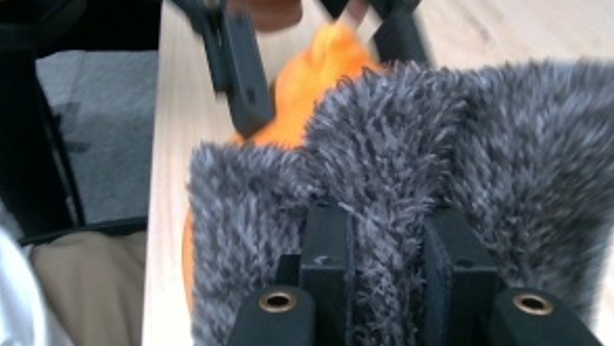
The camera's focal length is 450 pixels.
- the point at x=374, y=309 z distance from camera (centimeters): 8.2
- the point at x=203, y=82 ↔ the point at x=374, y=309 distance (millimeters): 300
